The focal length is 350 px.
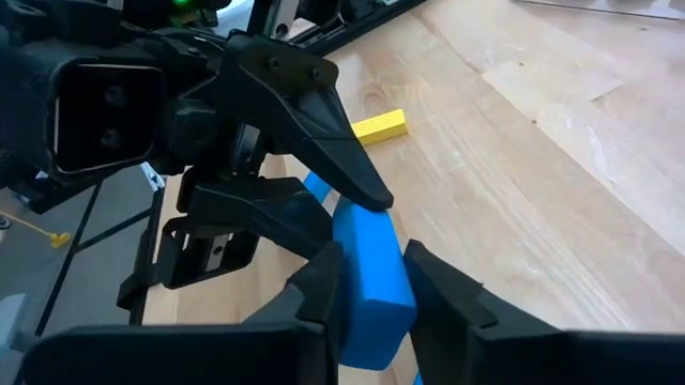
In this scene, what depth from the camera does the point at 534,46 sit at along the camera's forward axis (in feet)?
1.174

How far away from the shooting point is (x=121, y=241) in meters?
2.009

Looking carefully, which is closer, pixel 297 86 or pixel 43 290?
pixel 297 86

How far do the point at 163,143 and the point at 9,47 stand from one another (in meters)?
0.056

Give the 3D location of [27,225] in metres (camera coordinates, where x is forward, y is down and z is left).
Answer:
(2.571, 0.224, 2.384)

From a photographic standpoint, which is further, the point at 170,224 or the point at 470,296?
the point at 170,224

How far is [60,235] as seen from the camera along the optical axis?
2298 mm

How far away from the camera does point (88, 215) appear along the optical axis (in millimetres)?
2365

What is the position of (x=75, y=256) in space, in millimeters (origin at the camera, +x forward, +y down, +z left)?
(2121, 377, 1668)

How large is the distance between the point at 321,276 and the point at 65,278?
257.4 cm

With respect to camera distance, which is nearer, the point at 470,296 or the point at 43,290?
the point at 470,296

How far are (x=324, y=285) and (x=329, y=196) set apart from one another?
277 millimetres

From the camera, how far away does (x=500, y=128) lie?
313mm

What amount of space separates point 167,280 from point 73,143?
0.083 metres

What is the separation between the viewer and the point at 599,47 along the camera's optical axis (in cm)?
32.2

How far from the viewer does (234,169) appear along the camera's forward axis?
0.169 meters

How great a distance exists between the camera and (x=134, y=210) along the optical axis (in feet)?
7.128

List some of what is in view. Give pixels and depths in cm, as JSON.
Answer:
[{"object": "yellow block", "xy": [377, 126], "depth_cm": 35.9}]
